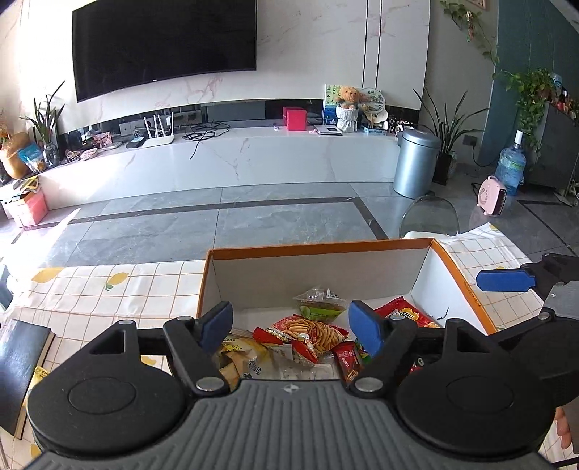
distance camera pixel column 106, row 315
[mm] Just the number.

338

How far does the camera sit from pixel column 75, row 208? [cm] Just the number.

139.0

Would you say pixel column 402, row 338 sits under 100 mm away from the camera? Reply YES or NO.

YES

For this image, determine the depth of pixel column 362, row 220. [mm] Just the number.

1320

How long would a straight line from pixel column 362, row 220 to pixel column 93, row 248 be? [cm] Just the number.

137.1

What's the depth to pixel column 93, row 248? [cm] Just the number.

109.0

